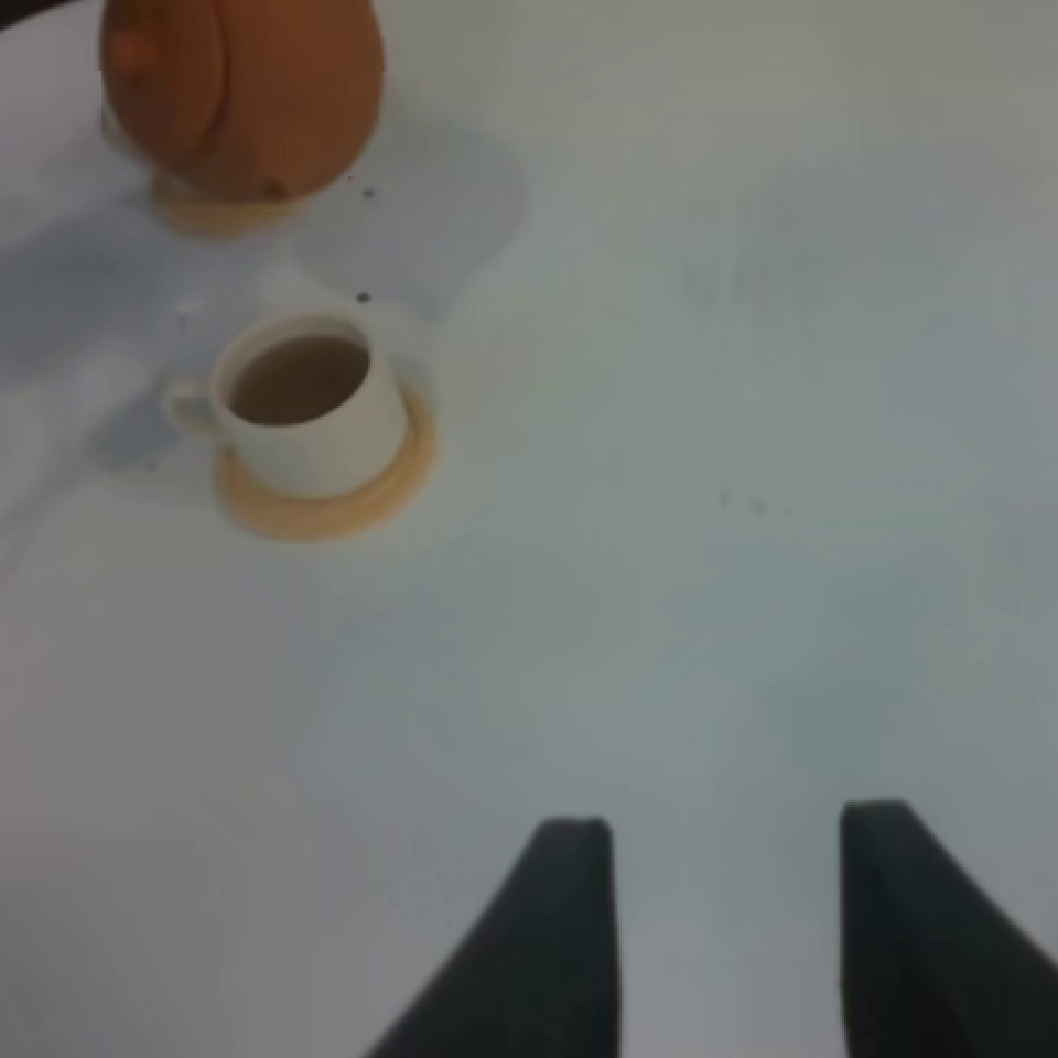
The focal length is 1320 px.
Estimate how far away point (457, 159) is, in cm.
58.9
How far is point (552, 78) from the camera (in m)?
0.62
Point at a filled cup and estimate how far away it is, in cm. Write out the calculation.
Location: (303, 402)
Opposite edges: (243, 335), (344, 495)
Size in pixels = sqrt((344 - 243)**2 + (495 - 335)**2) = 189 px
Real size ~ 6.6 cm
Depth = focal length * real size / size in pixels = 1320 * 6.6 / 189 = 46.1 cm
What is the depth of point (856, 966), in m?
0.11
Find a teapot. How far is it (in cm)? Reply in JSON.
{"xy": [243, 84], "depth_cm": 40.1}
